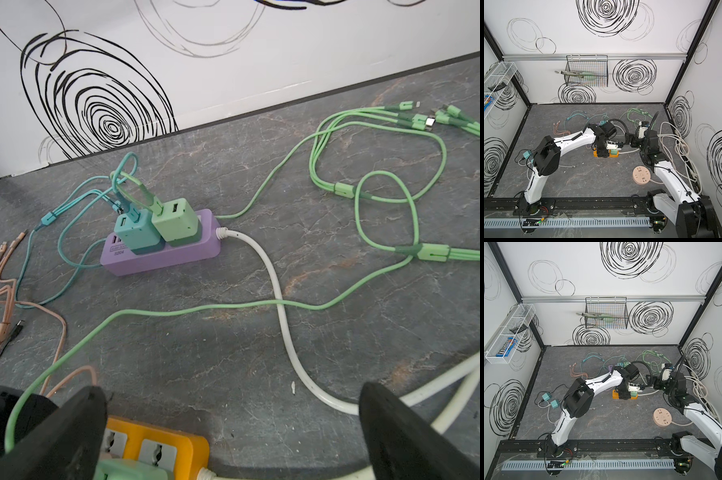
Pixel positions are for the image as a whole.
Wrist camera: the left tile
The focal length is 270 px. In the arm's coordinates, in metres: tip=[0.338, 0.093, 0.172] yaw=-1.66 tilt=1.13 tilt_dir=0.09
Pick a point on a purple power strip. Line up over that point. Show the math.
Purple power strip: pixel (162, 253)
Spot straight below the gripper: (300, 428)
Gap right in the picture ≈ -0.133 m
Gap up in the picture ≈ 0.169 m
Picture right, in the arm's axes = (cos(yaw), sin(yaw)) = (cos(-1.66), sin(-1.66)) = (-0.089, -0.996)
Picture up, in the arm's axes = (-sin(yaw), cos(yaw)) = (0.996, -0.089)
Move = gap right × picture right + gap up × picture up = -0.133 × (-0.089, -0.996) + 0.169 × (0.996, -0.089) = (0.180, 0.117) m
Target = tip + move = (0.338, 0.093) + (0.180, 0.117) = (0.518, 0.210) m
Length of the move = √(0.180² + 0.117²) = 0.215 m
Already lined up (within 0.02 m)? 0.215 ≥ 0.02, so no
